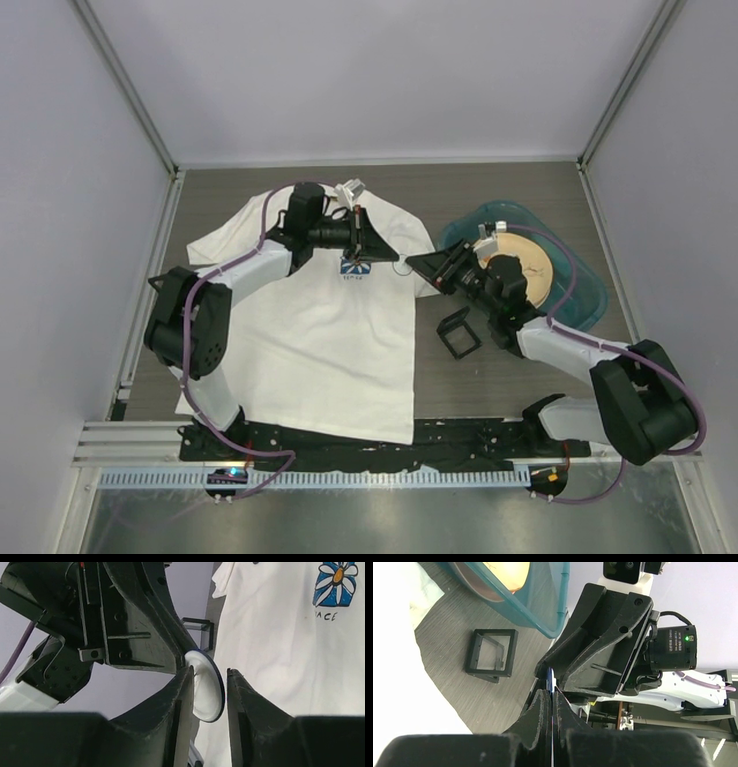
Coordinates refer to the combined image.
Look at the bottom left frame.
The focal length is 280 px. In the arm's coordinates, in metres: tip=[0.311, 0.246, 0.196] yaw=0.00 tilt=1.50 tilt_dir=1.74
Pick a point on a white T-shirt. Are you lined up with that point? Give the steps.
White T-shirt: pixel (305, 656)
Going straight down, the gripper lands at: (218, 676)
Gap right in the image: about -0.115 m (measured parallel to the ground, though from here the point appears right of the landing spot)
Gap up in the image: about 0.096 m
Image right, in the arm's axes = (cos(yaw), sin(yaw)) = (cos(0.00), sin(0.00)) = (1.000, 0.000)
Image up, in the arm's axes = (-sin(yaw), cos(yaw)) = (0.000, 1.000)
Move = gap right * image right + gap up * image up = -0.115 * (1.000, 0.000) + 0.096 * (0.000, 1.000) = (-0.115, 0.096) m
New position = tip + move = (0.311, 0.246) + (-0.115, 0.096) = (0.196, 0.342) m
Distance to move = sqrt((-0.115)^2 + 0.096^2) = 0.150 m
Lined up (within 0.02 m)? 0.150 >= 0.02, so no
